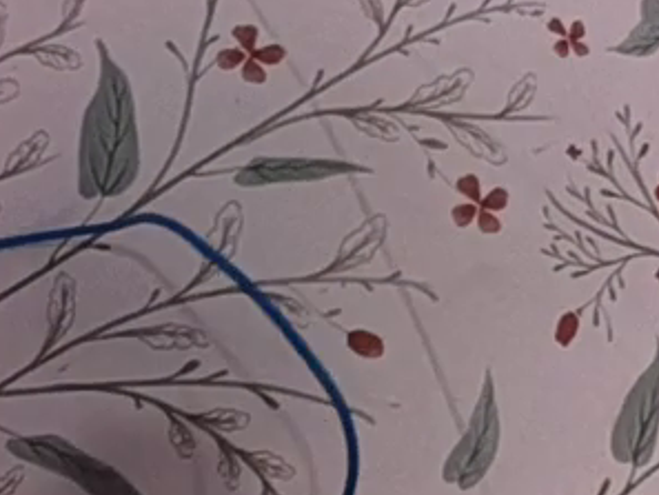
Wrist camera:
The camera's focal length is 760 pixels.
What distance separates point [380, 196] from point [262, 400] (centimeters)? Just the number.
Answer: 5.1
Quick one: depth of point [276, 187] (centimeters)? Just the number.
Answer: 16.2
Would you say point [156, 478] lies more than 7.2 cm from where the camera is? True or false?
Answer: True
